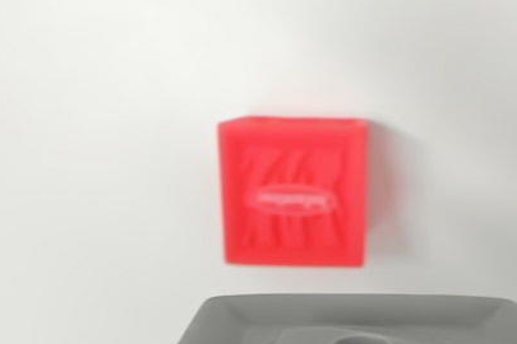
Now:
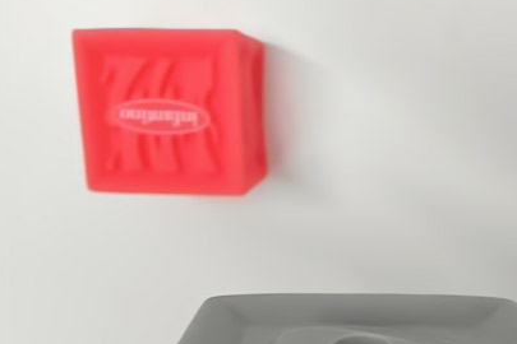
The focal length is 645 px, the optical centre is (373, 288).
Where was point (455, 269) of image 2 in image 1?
out of view
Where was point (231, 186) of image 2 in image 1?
[351, 258]
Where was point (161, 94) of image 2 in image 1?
[295, 180]
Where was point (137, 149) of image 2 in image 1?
[270, 228]
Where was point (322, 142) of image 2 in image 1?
[417, 207]
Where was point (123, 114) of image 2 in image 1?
[260, 197]
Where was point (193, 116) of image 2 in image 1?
[322, 199]
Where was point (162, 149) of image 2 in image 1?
[293, 228]
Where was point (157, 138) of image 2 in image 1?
[289, 218]
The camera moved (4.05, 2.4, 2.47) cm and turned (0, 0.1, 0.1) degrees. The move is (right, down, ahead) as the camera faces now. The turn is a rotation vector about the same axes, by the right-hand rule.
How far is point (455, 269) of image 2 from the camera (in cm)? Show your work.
Same point in image 1: out of view, so can't triangulate
Depth by eye ~ 28.3 cm
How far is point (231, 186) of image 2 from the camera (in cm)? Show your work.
Same point in image 1: (351, 258)
Lens distortion: small
Corrected for the turn = (351, 258) rotated by (0, -0.1, -0.1) degrees = (350, 258)
Parallax in x = 350 - 231 = 119 px
Pixels from centre = 350 - 373 = -23 px
Depth = (focal length * move right - pixels from centre * move ahead) / parallax = (645 * 4.05 - (-23) * 2.47) / 119 = (2612.25 - (-56.81)) / 119 = 2669.06 / 119 = 22.4 cm
